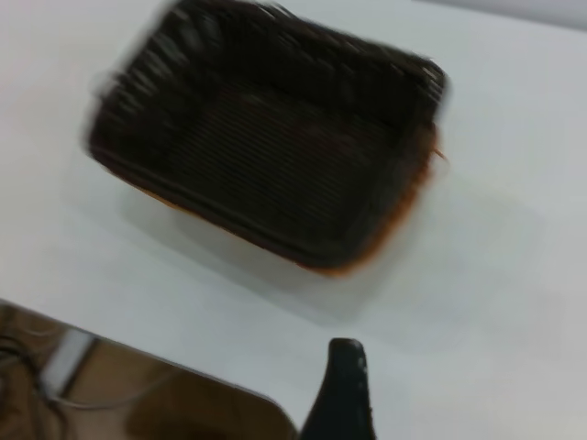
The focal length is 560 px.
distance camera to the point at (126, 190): 654 mm
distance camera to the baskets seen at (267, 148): 634 mm
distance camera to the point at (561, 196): 601 mm
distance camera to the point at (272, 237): 473 mm
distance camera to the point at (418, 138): 464 mm
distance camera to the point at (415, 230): 594 mm
